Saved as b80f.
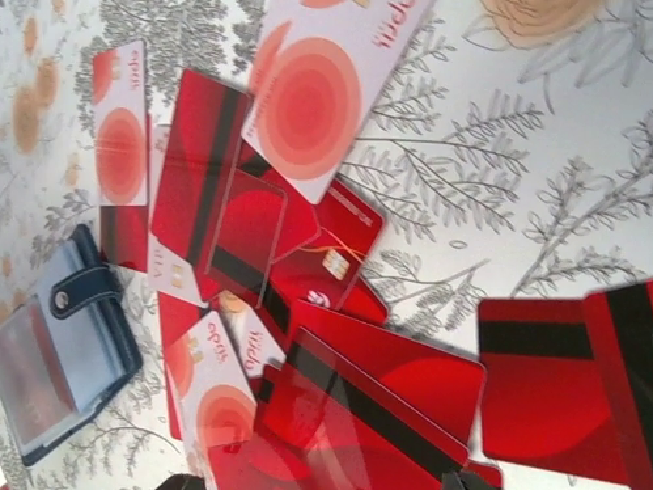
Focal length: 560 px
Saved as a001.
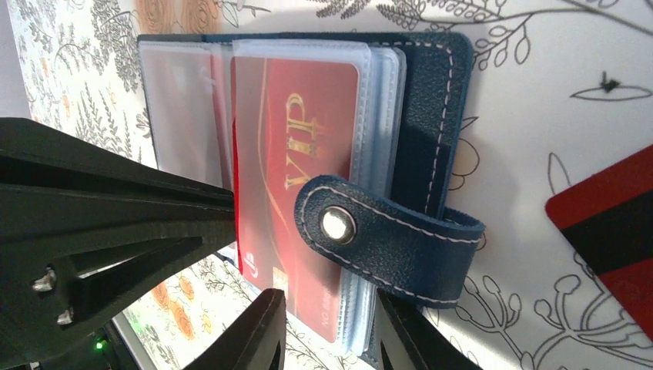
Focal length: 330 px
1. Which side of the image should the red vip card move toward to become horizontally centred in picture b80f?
Left
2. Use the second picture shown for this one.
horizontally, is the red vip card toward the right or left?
Right
